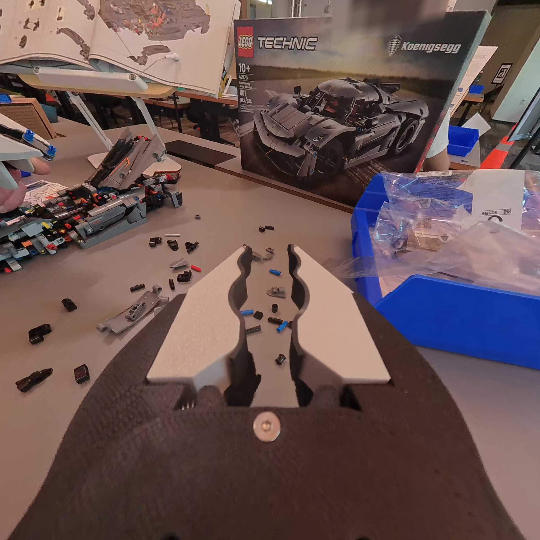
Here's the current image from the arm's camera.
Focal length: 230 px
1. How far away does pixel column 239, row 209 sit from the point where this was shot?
17.1 inches
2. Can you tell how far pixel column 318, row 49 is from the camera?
13.9 inches
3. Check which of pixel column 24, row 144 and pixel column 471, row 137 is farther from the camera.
Pixel column 471, row 137
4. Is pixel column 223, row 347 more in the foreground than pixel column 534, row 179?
Yes
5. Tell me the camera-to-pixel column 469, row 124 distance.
102.4 inches
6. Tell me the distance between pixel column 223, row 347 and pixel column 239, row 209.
15.4 inches
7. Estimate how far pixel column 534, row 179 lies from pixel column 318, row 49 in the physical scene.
13.4 inches
